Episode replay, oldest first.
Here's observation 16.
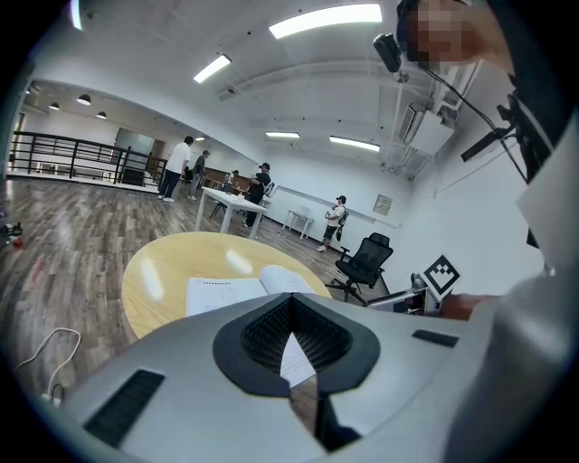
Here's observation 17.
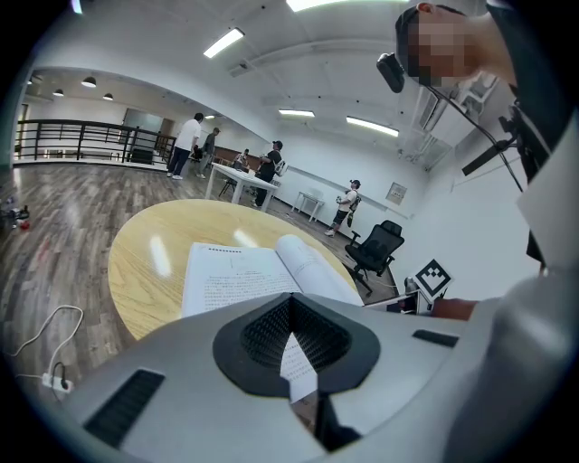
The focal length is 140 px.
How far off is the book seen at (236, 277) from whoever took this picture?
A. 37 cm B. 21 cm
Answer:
B. 21 cm
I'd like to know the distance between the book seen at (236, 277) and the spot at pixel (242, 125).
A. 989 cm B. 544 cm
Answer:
B. 544 cm
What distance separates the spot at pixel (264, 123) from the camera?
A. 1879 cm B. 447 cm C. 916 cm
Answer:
B. 447 cm
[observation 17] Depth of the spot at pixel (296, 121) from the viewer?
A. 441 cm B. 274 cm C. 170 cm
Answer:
A. 441 cm
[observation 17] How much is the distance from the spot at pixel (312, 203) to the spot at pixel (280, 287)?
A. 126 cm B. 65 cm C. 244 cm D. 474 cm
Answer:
D. 474 cm
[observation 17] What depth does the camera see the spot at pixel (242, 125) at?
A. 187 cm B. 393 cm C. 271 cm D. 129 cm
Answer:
B. 393 cm
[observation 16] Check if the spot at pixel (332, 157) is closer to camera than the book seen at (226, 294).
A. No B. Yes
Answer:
A. No
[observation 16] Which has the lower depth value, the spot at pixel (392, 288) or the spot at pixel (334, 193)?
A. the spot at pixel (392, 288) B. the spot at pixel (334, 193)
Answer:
A. the spot at pixel (392, 288)
